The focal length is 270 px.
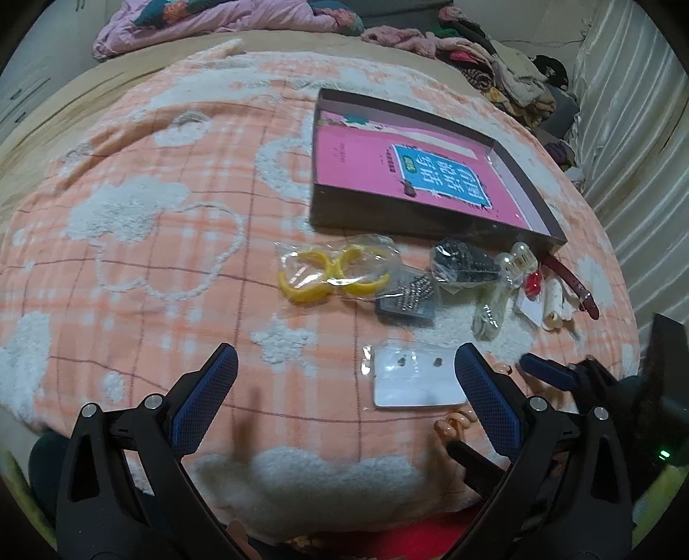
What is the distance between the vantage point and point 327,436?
0.135 m

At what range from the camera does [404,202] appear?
185 millimetres

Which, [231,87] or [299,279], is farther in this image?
[231,87]

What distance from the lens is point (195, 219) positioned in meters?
0.178

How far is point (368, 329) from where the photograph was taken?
0.173 metres

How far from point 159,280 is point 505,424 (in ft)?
0.671

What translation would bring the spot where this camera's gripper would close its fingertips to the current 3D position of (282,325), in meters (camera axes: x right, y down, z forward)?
(-0.038, -0.003, 0.029)

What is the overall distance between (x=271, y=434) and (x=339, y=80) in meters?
0.560

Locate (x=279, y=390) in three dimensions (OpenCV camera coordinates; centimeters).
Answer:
(-3.8, 6.8, 14.1)

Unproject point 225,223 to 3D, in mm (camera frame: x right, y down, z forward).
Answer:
(-90, -38, 184)

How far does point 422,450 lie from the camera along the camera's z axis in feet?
0.465

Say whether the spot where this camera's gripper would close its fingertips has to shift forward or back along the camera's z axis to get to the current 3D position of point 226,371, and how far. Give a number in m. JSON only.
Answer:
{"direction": "back", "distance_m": 0.035}

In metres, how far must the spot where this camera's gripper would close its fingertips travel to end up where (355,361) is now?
0.036

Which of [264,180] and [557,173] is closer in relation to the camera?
[264,180]

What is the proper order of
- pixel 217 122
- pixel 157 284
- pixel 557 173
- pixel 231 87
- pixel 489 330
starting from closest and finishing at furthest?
pixel 157 284, pixel 489 330, pixel 217 122, pixel 231 87, pixel 557 173

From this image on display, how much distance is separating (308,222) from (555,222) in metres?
0.303

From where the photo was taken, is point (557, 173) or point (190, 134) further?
point (557, 173)

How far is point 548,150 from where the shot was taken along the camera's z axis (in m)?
1.092

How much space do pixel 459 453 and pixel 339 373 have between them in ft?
0.296

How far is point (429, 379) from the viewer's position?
6.09 inches

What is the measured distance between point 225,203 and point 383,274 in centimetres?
13.6

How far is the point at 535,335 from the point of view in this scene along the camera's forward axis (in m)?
0.207

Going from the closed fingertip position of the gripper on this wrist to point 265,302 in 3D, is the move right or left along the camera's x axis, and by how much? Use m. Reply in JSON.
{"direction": "left", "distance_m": 0.050}

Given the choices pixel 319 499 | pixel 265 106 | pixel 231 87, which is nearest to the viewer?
pixel 319 499

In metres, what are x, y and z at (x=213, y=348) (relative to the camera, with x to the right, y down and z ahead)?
(-0.079, 0.045, 0.143)

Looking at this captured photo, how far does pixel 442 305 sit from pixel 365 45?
1.209 metres

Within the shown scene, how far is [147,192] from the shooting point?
0.609ft
